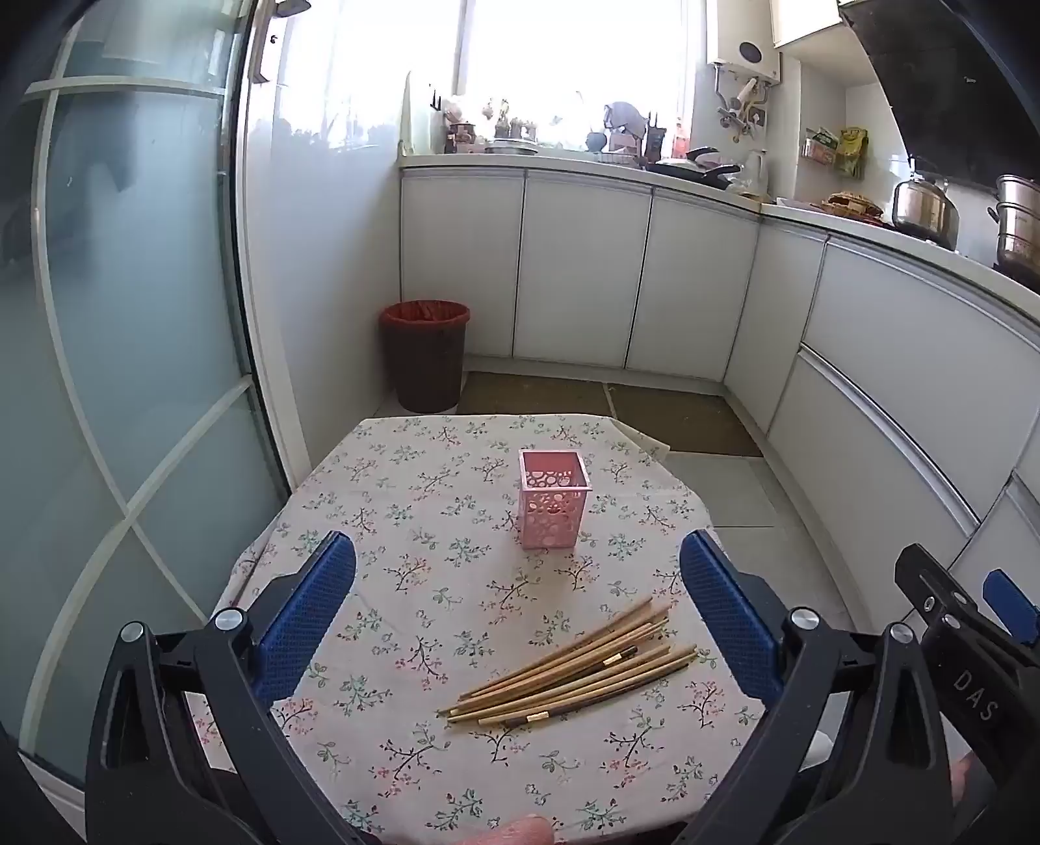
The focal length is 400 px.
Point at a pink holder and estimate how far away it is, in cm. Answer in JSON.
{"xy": [553, 498], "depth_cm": 43.8}
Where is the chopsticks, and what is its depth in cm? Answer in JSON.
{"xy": [572, 670], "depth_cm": 33.9}
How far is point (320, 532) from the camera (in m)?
0.467
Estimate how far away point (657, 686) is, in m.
0.326
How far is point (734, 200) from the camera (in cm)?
102.0
